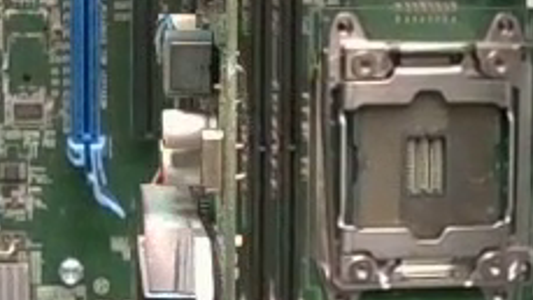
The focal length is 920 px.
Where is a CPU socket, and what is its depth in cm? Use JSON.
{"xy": [422, 150], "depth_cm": 31.3}
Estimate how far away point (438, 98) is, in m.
0.311
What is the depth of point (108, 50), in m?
0.306
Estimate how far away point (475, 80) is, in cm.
31.0
